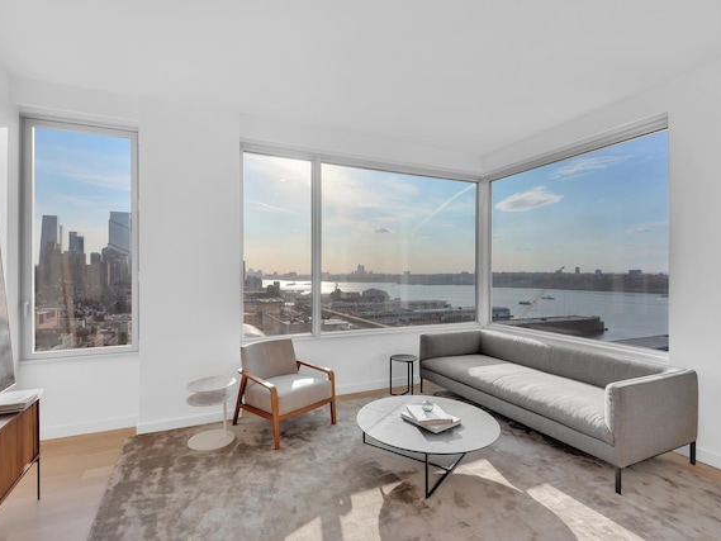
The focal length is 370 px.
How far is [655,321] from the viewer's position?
11.1 ft

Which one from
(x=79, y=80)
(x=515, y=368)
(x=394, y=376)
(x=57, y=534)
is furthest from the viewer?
(x=394, y=376)

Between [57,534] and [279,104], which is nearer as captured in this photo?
[57,534]

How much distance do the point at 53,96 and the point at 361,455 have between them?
392cm

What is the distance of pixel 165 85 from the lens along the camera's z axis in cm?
314

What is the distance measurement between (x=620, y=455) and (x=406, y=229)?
3182 mm

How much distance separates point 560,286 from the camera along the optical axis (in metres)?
4.31

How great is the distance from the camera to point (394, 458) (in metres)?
2.84

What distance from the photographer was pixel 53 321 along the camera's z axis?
10.8 ft

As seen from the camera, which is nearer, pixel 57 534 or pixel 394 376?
pixel 57 534

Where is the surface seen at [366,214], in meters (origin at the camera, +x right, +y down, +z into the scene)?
(0.07, -0.69, 4.63)

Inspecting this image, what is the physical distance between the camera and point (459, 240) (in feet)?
17.1

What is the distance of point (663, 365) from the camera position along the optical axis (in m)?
3.03

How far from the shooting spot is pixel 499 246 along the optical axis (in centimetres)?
508

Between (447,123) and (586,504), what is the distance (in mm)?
3517

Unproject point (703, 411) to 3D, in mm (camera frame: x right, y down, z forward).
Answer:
(2583, 1060, 2878)

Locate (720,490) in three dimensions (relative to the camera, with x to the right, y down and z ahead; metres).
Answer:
(2.33, 1.43, 2.48)

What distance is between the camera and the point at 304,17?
7.67 ft

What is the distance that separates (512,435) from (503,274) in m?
2.34

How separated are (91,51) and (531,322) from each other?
506 cm

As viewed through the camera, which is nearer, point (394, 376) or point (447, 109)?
point (447, 109)

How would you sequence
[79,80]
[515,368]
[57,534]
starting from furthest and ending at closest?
[515,368], [79,80], [57,534]

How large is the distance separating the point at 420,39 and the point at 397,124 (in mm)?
1498
